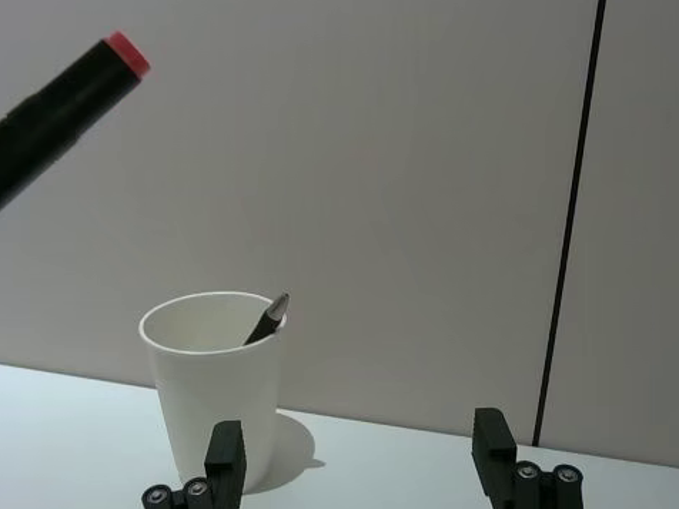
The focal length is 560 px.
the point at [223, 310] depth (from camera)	387 millimeters.
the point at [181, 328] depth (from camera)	379 millimeters.
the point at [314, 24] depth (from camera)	359 millimeters.
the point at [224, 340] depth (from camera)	389 millimeters.
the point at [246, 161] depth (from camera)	399 millimeters.
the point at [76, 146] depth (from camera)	427 millimeters.
